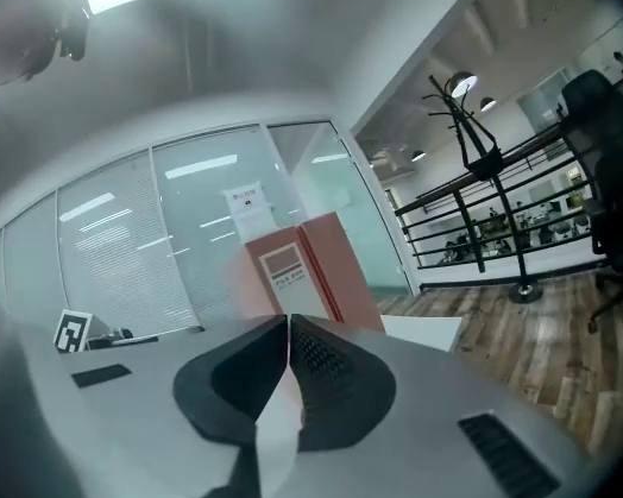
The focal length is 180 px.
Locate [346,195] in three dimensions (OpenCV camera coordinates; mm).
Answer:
(471, -694, 2287)

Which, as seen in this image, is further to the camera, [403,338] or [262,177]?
[262,177]

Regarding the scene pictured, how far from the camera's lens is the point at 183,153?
1.207m

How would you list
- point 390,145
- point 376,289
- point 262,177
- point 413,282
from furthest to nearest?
point 390,145 → point 376,289 → point 413,282 → point 262,177

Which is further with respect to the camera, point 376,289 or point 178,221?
point 376,289

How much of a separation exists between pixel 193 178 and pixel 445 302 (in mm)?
2534

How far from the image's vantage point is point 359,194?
82.94 inches

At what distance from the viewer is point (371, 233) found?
221.3cm

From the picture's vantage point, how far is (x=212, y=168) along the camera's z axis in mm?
1303

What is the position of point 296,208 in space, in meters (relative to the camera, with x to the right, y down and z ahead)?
(-0.130, -0.361, 1.568)

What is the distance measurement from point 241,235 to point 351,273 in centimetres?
126.9

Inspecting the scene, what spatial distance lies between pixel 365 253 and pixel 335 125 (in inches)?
67.69

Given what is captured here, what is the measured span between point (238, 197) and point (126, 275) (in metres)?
1.089

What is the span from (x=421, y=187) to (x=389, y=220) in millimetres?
2999

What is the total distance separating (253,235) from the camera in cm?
137.4

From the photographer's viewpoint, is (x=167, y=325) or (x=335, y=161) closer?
(x=167, y=325)

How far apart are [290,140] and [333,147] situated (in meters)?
0.590

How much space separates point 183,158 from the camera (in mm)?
1204

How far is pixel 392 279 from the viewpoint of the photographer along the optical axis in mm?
2184

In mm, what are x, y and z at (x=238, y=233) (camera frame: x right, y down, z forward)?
(-574, -115, 1331)

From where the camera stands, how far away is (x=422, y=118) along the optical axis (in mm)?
2716

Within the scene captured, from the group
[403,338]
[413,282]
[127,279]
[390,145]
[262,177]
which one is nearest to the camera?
[403,338]

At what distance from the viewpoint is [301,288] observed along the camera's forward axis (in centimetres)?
17.6
